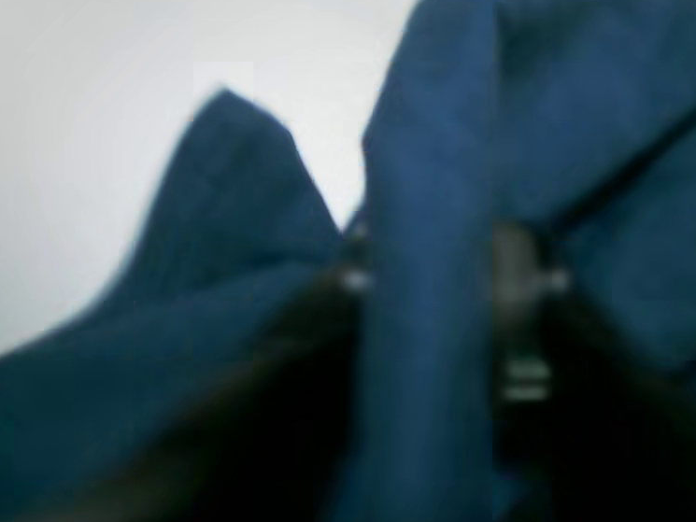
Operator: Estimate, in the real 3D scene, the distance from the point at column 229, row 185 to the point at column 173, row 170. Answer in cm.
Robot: Roughly 1.7cm
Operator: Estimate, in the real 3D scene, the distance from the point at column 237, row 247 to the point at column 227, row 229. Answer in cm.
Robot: Roughly 0.6cm
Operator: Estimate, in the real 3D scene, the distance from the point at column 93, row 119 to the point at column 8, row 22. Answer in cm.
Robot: Roughly 4.1cm
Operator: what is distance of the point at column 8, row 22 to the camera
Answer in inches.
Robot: Roughly 6.7in
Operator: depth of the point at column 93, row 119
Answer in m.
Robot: Roughly 0.161m
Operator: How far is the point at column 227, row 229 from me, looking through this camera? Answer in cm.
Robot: Roughly 14.1cm
